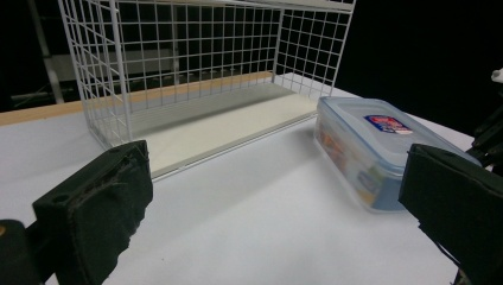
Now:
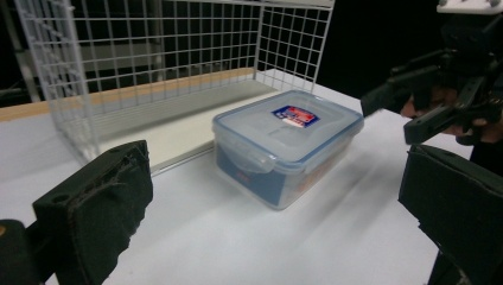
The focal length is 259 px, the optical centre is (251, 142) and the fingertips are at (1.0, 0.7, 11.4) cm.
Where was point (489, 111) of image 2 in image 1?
out of view
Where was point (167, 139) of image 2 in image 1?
[191, 137]
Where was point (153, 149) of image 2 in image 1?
[177, 146]
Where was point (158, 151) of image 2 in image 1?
[182, 148]
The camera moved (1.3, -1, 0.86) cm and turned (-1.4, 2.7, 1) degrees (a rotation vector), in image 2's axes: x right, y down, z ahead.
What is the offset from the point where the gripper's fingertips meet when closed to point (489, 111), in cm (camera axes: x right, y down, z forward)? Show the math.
Same point in image 1: out of view, so can't triangulate
Depth ≈ 21.9 cm
Right of the camera ≈ 20.4 cm
Down from the camera ≈ -2.7 cm
From the fingertips = (right, down, depth) - fingertips = (20.4, -2.7, 21.9) - (1.0, 0.7, 11.4) = (19.4, -3.4, 10.5) cm
Between the fingers? no
